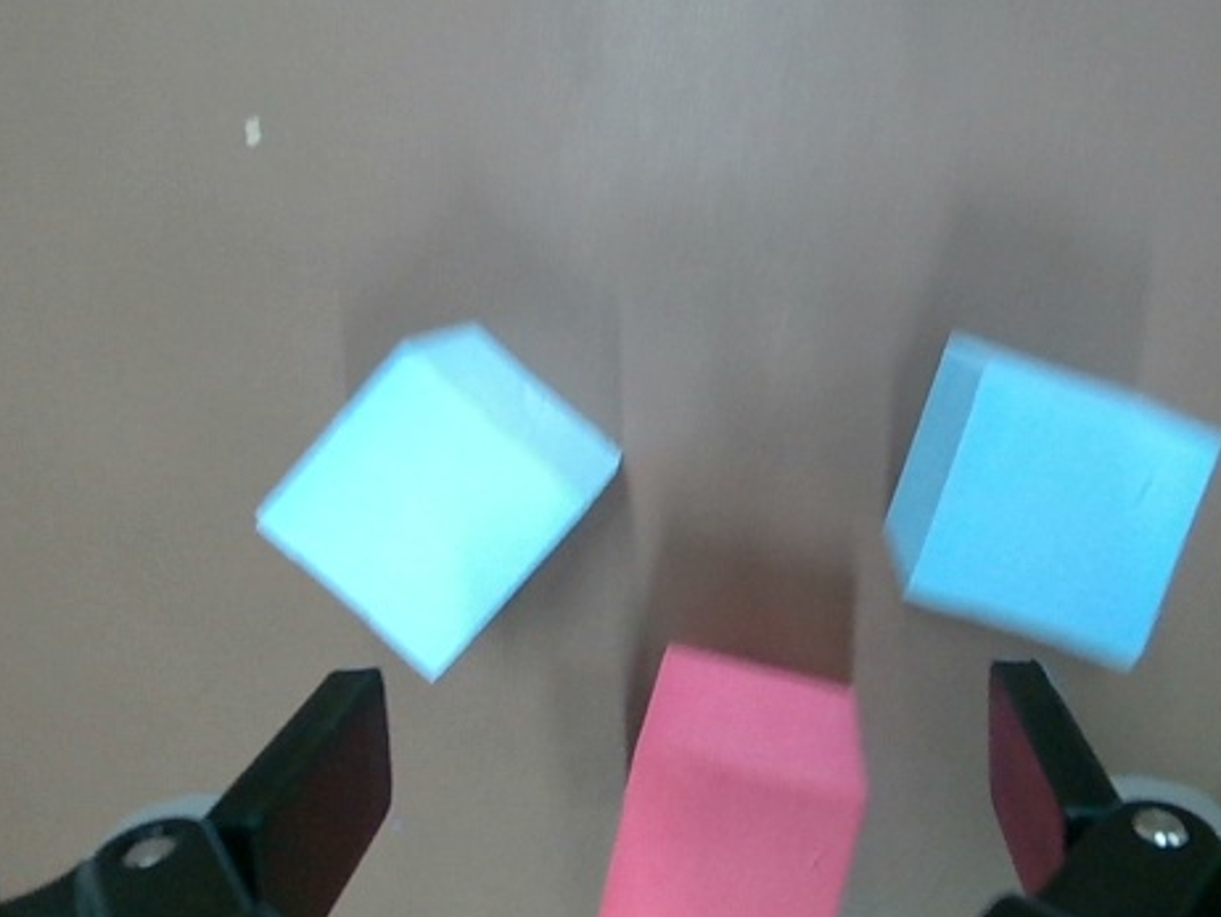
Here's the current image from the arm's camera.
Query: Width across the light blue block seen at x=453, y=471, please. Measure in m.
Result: 0.078 meters
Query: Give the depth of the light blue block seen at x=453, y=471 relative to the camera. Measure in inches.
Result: 9.9 inches
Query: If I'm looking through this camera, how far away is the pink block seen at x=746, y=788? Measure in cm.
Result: 25.8 centimeters
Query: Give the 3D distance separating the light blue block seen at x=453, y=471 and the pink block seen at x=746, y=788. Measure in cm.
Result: 10.9 centimeters
